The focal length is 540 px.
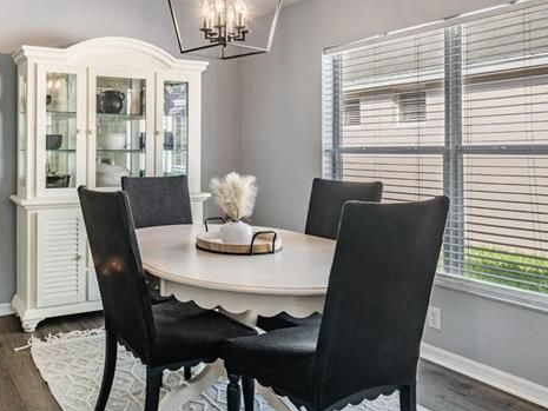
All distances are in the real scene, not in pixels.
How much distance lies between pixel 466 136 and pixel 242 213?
1.46m

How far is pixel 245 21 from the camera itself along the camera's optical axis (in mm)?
2085

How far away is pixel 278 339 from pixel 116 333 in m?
0.73

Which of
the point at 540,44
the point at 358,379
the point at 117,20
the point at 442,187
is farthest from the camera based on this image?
the point at 117,20

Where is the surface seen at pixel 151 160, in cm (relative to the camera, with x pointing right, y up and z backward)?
(-91, 33, -385)

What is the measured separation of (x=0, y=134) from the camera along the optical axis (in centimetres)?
350

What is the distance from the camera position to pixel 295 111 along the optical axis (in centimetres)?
413

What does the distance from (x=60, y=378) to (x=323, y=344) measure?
5.52 ft

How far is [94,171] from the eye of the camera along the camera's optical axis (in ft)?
11.9

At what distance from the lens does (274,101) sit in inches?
170

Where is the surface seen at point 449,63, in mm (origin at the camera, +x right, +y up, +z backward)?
(948, 814, -3190)

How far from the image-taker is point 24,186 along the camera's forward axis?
3.46 meters

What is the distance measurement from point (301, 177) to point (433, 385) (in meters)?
1.64

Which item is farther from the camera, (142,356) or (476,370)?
(476,370)

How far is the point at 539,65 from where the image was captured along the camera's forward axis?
9.33ft

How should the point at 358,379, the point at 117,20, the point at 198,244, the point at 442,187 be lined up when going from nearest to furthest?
the point at 358,379
the point at 198,244
the point at 442,187
the point at 117,20

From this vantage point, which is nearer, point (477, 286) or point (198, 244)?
point (198, 244)

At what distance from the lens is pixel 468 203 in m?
3.23

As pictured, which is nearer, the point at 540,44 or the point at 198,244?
the point at 198,244

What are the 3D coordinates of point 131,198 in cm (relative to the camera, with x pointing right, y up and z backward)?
(-83, 4, -302)

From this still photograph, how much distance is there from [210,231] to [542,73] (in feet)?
5.80

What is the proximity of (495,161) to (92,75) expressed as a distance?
2.49m

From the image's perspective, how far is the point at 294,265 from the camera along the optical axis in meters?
2.17
